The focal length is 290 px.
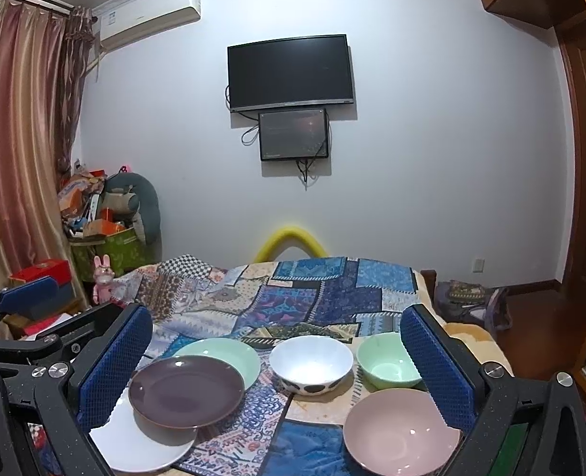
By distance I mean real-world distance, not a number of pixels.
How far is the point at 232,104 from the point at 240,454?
1.705m

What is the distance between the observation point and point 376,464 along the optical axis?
0.287 m

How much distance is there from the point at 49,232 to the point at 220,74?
151.0cm

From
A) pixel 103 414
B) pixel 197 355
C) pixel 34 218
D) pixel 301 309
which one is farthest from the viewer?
pixel 34 218

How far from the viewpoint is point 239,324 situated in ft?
2.639

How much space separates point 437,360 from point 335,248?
1738mm

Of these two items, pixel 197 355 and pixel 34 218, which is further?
pixel 34 218

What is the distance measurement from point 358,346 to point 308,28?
1768 mm

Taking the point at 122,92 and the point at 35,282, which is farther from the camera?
the point at 122,92

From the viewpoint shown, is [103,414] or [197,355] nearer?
[103,414]

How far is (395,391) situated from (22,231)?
6.628 ft

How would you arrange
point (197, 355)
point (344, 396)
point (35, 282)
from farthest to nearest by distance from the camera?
point (197, 355) > point (344, 396) > point (35, 282)

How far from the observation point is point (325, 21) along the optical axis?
145.8 centimetres

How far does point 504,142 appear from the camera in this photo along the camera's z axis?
1493 mm

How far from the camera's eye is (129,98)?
1.734 m

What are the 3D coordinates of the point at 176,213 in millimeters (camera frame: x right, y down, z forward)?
(-792, -167, 1888)

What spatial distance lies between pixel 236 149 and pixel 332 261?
1.043 meters

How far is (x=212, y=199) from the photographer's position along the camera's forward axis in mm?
1835

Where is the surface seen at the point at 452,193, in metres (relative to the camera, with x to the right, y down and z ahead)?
(1.001, -0.264, 1.634)

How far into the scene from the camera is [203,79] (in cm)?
164.7

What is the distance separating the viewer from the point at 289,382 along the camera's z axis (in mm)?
426

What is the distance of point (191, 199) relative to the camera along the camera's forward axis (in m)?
1.853

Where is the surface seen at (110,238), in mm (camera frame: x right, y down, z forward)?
(-1071, 13, 1497)
